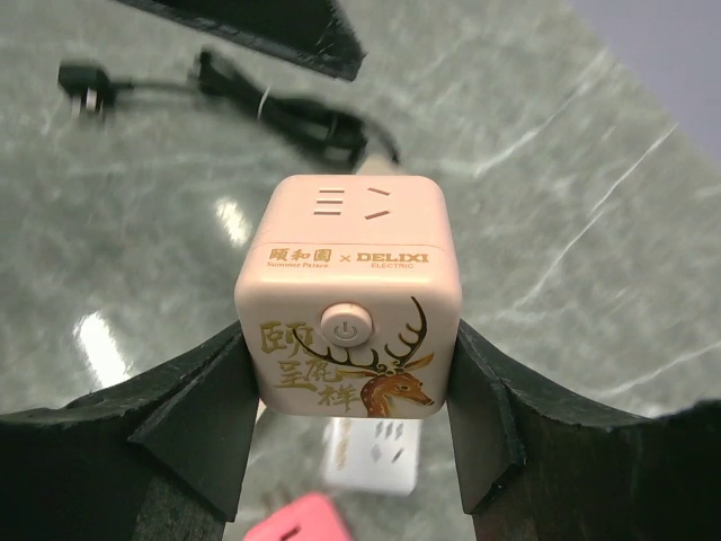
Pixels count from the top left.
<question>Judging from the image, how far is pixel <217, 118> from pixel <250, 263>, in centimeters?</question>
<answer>~33.8 centimeters.</answer>
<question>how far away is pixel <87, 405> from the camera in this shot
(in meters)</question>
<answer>~0.076 meters.</answer>
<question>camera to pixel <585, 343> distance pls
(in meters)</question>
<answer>~0.388 meters.</answer>
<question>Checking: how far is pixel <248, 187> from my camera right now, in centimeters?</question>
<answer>~38.3 centimeters.</answer>
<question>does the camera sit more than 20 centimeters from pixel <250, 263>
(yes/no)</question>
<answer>No.</answer>
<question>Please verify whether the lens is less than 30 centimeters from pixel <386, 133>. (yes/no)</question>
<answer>No.</answer>
